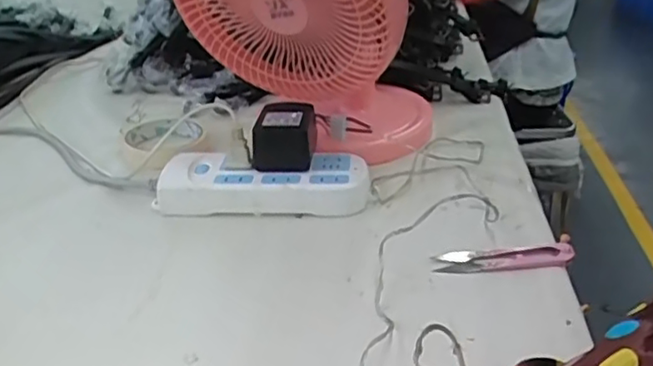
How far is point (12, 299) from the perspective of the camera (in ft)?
1.472

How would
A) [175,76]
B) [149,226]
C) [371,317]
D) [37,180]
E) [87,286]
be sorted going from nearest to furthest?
[371,317] → [87,286] → [149,226] → [37,180] → [175,76]

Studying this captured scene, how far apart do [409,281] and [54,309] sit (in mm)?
258

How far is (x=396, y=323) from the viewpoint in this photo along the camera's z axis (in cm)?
40.4

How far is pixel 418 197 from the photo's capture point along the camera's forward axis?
56.1 cm

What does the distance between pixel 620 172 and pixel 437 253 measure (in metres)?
1.774

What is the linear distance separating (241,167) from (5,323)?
0.730 ft

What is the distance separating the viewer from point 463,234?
48.6 cm

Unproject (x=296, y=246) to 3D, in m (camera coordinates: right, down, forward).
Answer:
(-0.025, 0.053, 0.505)

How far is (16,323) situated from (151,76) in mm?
449

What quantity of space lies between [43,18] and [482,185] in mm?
805

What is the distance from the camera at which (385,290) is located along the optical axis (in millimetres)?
428

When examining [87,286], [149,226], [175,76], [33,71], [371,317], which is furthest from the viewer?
[33,71]

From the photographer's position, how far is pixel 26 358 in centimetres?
39.1

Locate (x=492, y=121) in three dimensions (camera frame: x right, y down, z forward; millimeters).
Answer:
(190, -70, 694)

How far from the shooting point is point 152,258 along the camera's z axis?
47.9 cm

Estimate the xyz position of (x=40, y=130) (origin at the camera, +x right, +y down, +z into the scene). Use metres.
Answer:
(-0.331, -0.061, 0.702)

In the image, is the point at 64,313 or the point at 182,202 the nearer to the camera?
the point at 64,313

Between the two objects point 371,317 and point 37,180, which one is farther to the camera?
point 37,180

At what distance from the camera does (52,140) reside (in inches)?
26.62

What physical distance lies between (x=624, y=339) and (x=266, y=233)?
0.304m

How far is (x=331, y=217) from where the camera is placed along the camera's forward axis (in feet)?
1.730
